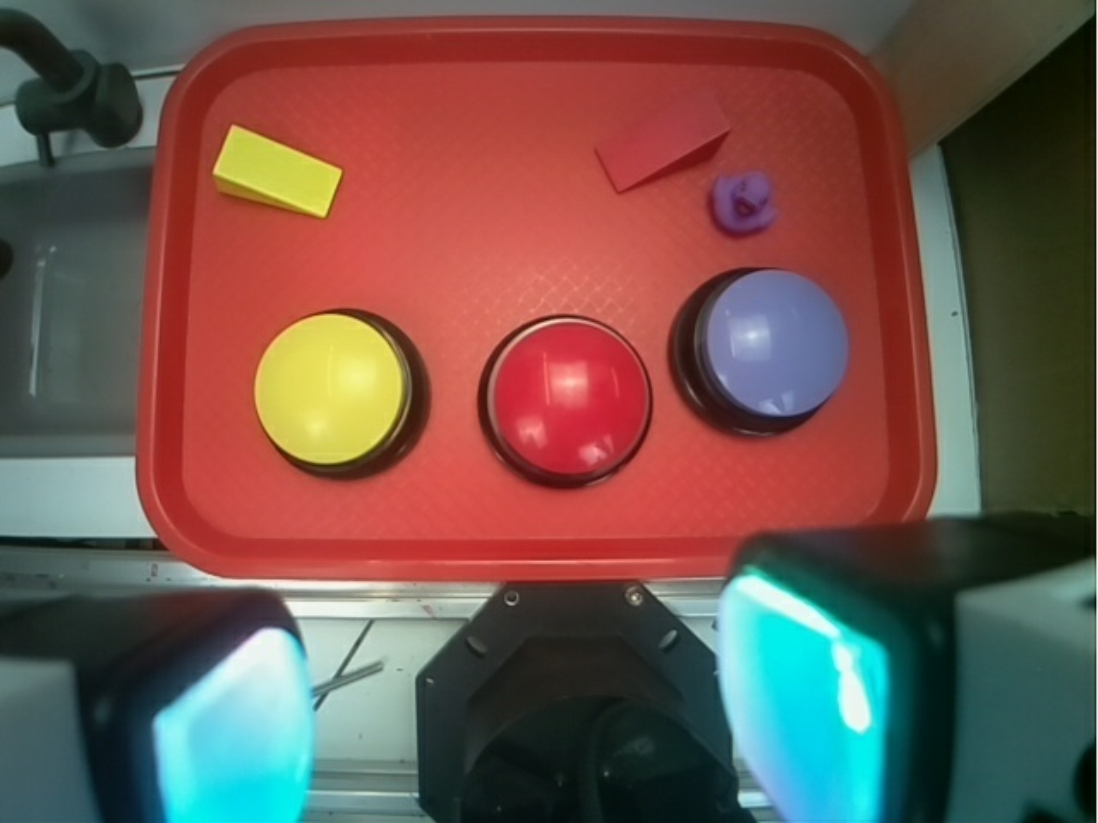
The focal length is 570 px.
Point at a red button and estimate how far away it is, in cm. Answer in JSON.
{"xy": [565, 400], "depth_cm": 27.1}
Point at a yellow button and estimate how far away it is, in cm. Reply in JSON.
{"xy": [338, 391], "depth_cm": 27.0}
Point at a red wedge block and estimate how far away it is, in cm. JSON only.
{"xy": [664, 139], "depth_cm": 30.2}
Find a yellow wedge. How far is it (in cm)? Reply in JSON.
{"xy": [277, 168], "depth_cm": 30.1}
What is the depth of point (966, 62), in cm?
25.0
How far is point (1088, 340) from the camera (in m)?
0.244
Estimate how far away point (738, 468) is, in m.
0.300
